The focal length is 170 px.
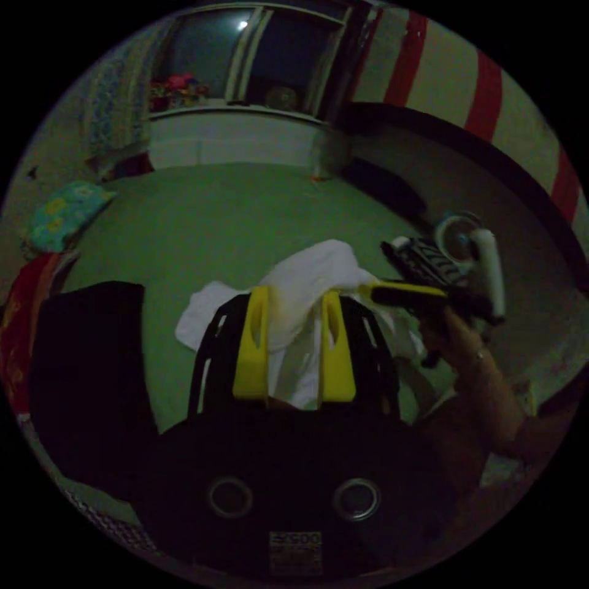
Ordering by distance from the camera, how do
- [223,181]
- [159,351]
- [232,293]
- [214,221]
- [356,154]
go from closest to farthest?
1. [159,351]
2. [232,293]
3. [214,221]
4. [223,181]
5. [356,154]

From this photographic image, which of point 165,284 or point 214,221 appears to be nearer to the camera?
point 165,284

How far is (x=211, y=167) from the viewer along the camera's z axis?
1.039 meters

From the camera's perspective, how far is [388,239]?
781 mm

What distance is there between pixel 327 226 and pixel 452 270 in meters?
0.569

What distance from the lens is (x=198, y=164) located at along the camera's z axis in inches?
41.81

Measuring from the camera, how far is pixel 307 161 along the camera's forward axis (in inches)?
58.33

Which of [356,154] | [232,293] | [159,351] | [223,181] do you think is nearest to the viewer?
[159,351]

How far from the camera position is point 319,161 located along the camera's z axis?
148.4cm

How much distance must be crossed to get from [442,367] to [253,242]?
714 mm

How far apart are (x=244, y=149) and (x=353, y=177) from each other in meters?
1.081

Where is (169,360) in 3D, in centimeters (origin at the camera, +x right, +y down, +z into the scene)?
(-24.4, 11.5, 26.6)

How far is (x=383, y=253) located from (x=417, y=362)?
0.471 m

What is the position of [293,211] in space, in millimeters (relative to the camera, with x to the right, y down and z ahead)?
(-17, -393, 716)

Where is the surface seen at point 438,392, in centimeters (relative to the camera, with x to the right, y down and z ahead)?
(39.7, 25.8, 34.7)

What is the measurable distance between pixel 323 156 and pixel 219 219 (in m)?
1.609

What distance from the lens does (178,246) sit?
44.4cm

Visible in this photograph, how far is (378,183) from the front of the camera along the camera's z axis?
1.281m

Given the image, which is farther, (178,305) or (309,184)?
(309,184)

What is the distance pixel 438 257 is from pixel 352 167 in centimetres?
149.5

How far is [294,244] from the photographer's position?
1.842 ft

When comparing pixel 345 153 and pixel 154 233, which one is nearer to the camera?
pixel 154 233

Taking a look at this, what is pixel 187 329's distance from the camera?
31.3 centimetres
